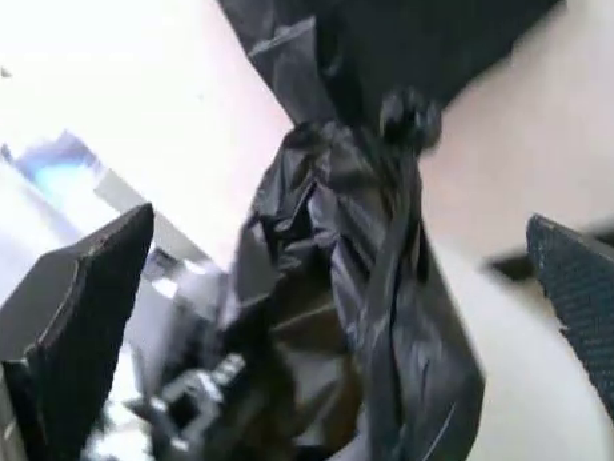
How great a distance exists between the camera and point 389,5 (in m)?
0.398

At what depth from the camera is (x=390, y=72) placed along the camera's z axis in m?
0.425

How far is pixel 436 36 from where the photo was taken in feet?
1.352

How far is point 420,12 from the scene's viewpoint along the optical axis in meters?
0.401

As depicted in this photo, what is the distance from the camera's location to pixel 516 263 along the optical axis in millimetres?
683

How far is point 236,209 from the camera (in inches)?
31.04

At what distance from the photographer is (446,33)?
1.350 ft

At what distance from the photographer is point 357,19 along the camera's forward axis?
1.323 ft
